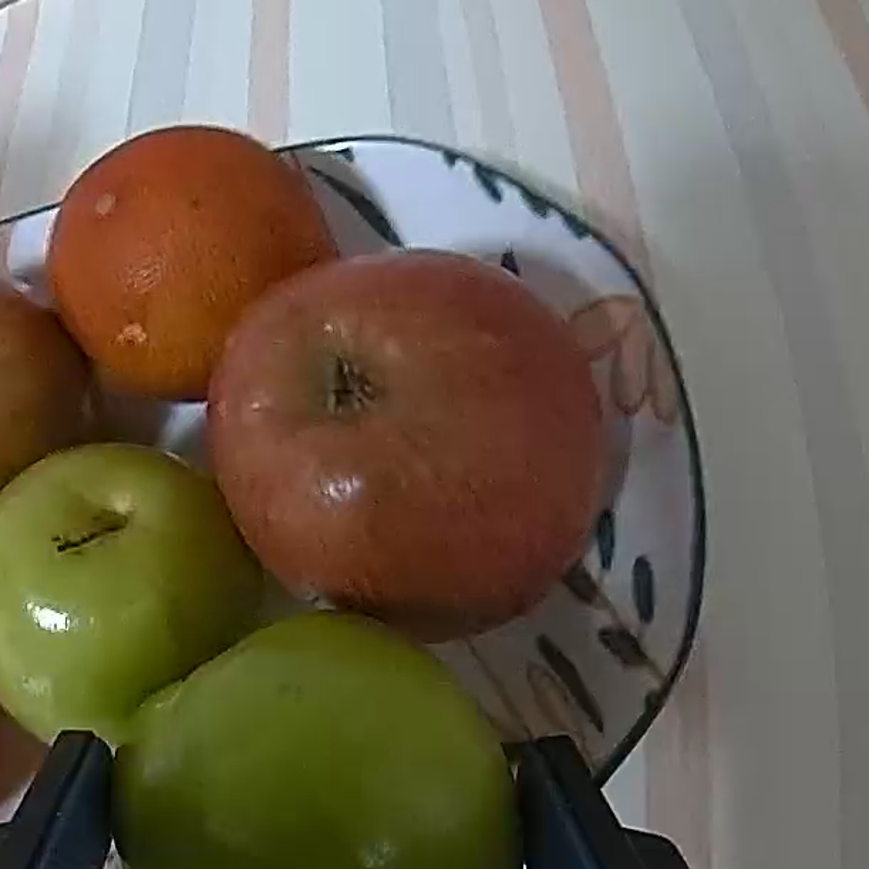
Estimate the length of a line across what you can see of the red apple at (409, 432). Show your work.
Real size ≈ 6.0 cm
Endpoints: (220, 358), (596, 506)
Size in pixels = sqrt((596 - 220)^2 + (506 - 358)^2) = 404 px
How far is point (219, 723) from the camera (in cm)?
10.2
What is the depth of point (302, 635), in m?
0.111
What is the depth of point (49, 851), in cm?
8.5
